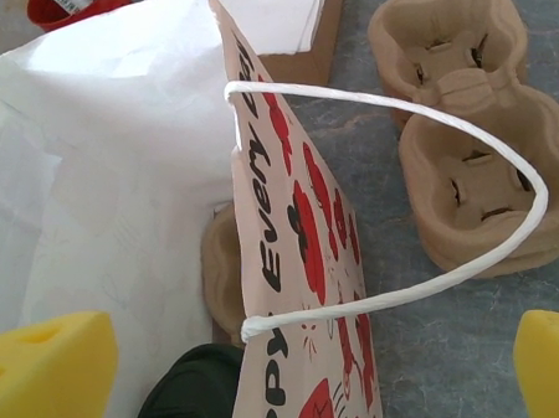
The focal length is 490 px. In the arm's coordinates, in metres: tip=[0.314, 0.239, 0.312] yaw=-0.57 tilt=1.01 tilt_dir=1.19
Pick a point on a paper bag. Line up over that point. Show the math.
Paper bag: at (309, 390)
Where the gripper would land: (432, 403)
Offset right in the image ~ -0.029 m
Offset up in the image ~ -0.003 m
Image right, in the arm's axes = (cos(yaw), sin(yaw)) = (cos(-0.57), sin(-0.57)) = (0.842, -0.540)
Image up, in the arm's axes = (-sin(yaw), cos(yaw)) = (0.540, 0.842)
Move = offset right * image right + offset up * image up = -0.029 * (0.842, -0.540) + (-0.003) * (0.540, 0.842) = (-0.026, 0.013) m
New position = tip + move = (0.314, 0.239) + (-0.026, 0.013) = (0.288, 0.252) m
Length of the move = sqrt((-0.026)**2 + 0.013**2) = 0.029 m
Lined up to begin with (within 0.02 m)? 0.029 >= 0.02, so no
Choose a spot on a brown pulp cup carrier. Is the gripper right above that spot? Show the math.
Brown pulp cup carrier: at (447, 37)
Where the gripper would land: (432, 403)
Offset right in the image ~ 0.050 m
Offset up in the image ~ 0.263 m
Image right, in the arm's axes = (cos(yaw), sin(yaw)) = (cos(-0.57), sin(-0.57)) = (0.842, -0.540)
Image up, in the arm's axes = (-sin(yaw), cos(yaw)) = (0.540, 0.842)
Move = offset right * image right + offset up * image up = 0.050 * (0.842, -0.540) + 0.263 * (0.540, 0.842) = (0.184, 0.194) m
New position = tip + move = (0.314, 0.239) + (0.184, 0.194) = (0.498, 0.433) m
Length of the move = sqrt(0.184**2 + 0.194**2) = 0.267 m
Lined up (within 0.02 m)? 0.267 >= 0.02, so no
